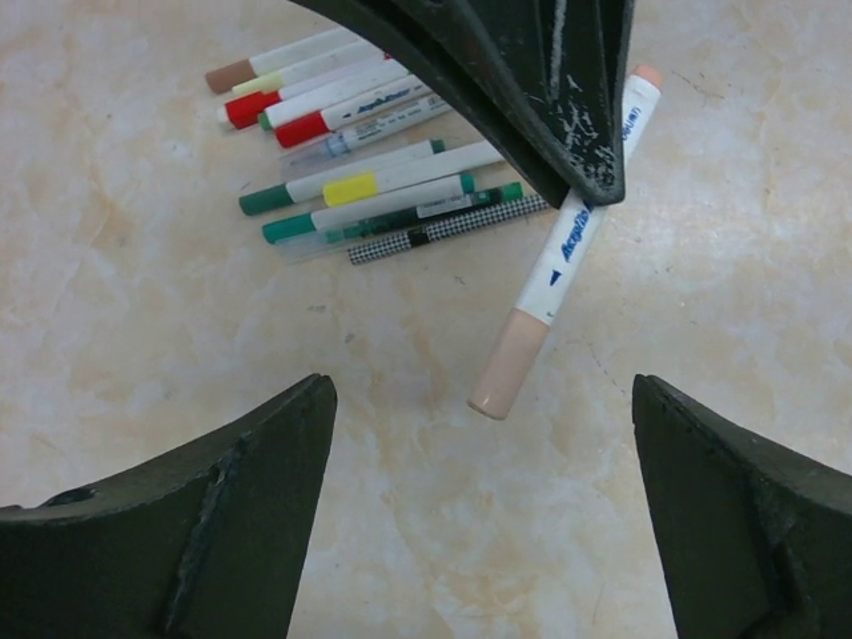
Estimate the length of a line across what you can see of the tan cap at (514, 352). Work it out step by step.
Actual size: about 3.0 cm
Endpoints: (485, 415), (532, 316)
Size in pixels = sqrt((532 - 485)^2 + (415 - 316)^2) = 110 px
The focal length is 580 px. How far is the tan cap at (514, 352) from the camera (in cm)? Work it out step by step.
Distance from the camera = focal length * actual size / size in pixels = 580 * 3.0 / 110 = 15.8 cm
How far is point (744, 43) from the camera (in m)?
0.320
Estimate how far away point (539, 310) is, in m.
0.163
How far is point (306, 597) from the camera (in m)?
0.293
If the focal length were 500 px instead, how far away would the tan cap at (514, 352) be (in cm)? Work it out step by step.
Distance from the camera = focal length * actual size / size in pixels = 500 * 3.0 / 110 = 13.6 cm
